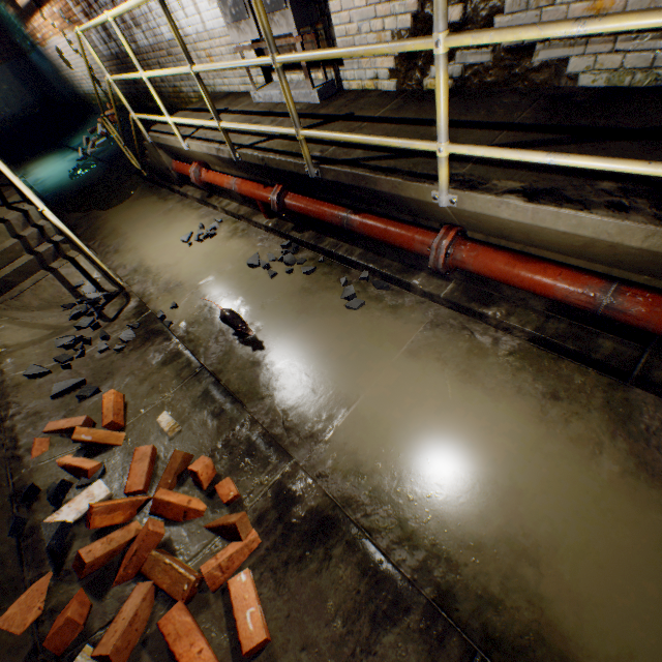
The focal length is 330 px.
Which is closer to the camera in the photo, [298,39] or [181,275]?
[298,39]

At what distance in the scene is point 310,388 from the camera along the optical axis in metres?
2.58

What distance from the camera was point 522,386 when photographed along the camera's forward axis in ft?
7.03

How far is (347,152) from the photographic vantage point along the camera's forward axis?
8.88ft

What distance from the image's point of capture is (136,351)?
10.6 feet

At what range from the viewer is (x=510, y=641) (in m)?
1.47

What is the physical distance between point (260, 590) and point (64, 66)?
1488 cm

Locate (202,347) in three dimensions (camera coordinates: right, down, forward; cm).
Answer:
(-125, 16, 321)

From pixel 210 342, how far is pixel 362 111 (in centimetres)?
267

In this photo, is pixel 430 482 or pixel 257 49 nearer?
pixel 430 482

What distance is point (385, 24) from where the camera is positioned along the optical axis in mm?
2934

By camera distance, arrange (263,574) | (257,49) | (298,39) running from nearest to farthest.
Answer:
(263,574) → (298,39) → (257,49)

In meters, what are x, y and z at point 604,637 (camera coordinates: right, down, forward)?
(1.16, 1.30, 1.40)

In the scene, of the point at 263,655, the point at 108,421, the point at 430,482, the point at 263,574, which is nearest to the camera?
the point at 263,655

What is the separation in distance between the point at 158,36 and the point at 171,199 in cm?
261

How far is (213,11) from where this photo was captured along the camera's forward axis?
14.0 feet

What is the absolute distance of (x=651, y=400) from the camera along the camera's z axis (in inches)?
74.6

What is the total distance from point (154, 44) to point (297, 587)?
806 centimetres

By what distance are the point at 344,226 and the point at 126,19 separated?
646 cm

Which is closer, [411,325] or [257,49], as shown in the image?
[411,325]

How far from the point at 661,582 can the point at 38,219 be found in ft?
21.4

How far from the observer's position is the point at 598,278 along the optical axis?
1.86 metres

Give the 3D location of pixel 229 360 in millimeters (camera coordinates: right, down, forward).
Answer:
(-925, 268, 3004)
